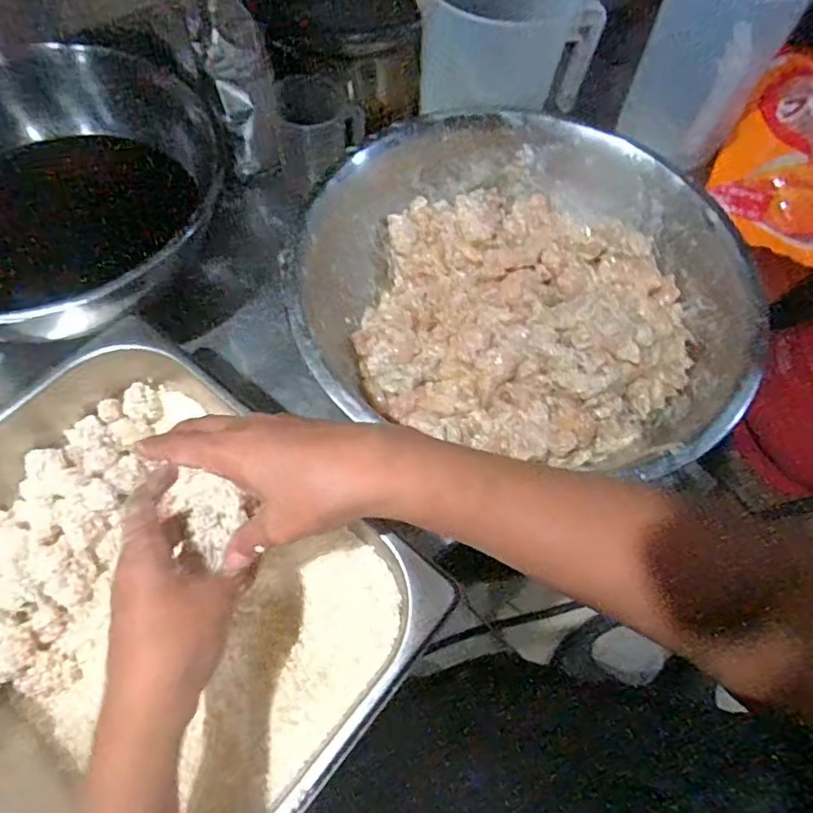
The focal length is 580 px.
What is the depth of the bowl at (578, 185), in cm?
48.2
